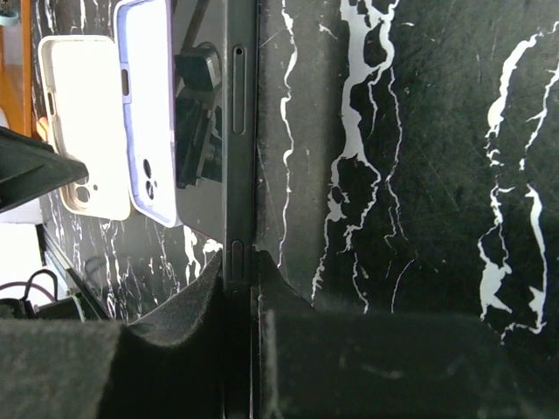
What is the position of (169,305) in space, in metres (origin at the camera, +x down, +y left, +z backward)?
(0.023, 0.026, -0.089)

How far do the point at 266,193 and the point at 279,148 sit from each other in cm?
2.6

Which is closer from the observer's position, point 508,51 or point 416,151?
point 508,51

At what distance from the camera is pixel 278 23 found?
0.168 m

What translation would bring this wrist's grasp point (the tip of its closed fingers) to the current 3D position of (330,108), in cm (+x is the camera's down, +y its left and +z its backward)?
(-6.0, -3.6, -0.7)

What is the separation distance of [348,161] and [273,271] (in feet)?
0.202

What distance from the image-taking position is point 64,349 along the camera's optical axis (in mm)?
31

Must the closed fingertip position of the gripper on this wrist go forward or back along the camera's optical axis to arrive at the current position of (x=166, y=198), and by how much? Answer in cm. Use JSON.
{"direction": "forward", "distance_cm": 12.5}

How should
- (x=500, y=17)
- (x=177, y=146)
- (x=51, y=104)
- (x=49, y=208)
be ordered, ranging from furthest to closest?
(x=49, y=208) > (x=51, y=104) > (x=177, y=146) > (x=500, y=17)

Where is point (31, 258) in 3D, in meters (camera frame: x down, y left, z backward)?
(0.102, 0.516, -0.755)

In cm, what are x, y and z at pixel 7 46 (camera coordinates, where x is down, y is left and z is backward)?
(-25.4, 42.5, -56.8)

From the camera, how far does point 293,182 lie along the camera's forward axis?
0.590ft

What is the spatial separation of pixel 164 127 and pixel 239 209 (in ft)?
0.584

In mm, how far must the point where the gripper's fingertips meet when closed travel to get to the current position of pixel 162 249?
181

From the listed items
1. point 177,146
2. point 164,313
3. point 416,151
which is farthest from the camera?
point 177,146

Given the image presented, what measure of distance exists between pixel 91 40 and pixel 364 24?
0.252 meters

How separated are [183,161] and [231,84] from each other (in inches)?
5.84

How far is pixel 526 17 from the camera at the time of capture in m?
0.103

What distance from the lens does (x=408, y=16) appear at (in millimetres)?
124

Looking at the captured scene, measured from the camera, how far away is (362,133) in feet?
0.483

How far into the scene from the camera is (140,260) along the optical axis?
0.354m

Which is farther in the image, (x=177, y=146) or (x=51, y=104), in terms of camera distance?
(x=51, y=104)

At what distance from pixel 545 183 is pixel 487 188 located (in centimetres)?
1.5

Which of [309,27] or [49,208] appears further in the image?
[49,208]

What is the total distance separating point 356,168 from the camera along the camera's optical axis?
15.2cm

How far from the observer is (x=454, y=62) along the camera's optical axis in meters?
0.118

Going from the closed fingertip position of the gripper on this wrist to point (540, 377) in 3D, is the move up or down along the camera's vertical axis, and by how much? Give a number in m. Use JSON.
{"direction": "down", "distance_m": 0.032}
